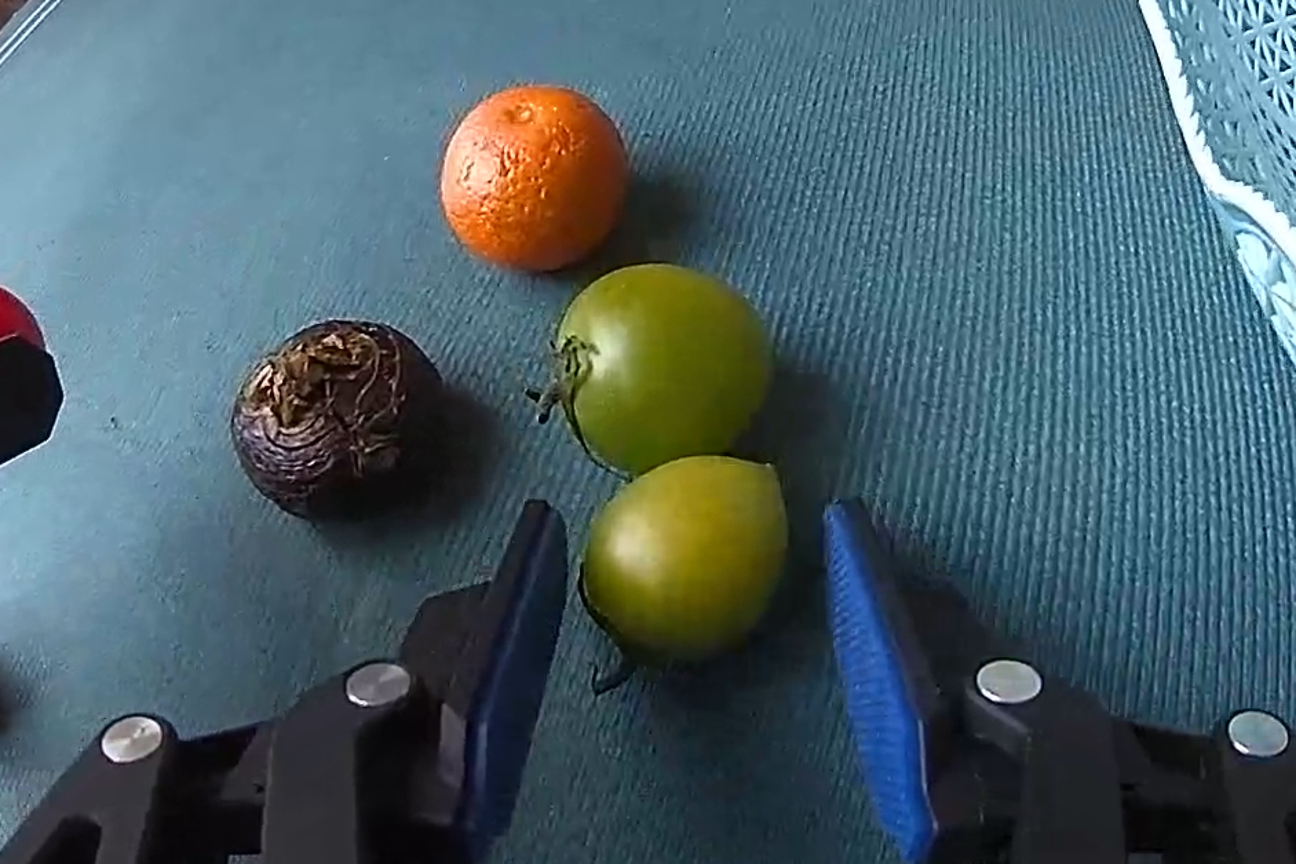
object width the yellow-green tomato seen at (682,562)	2.8 centimetres
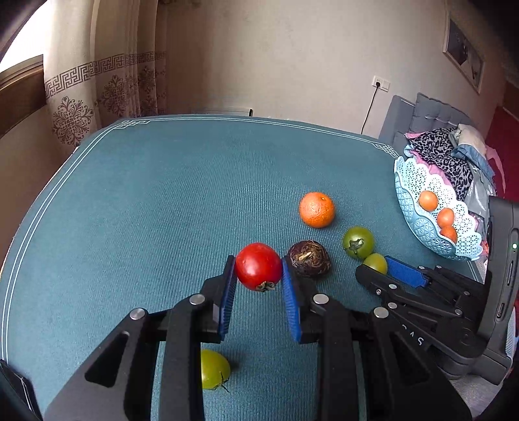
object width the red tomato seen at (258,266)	2.8 centimetres
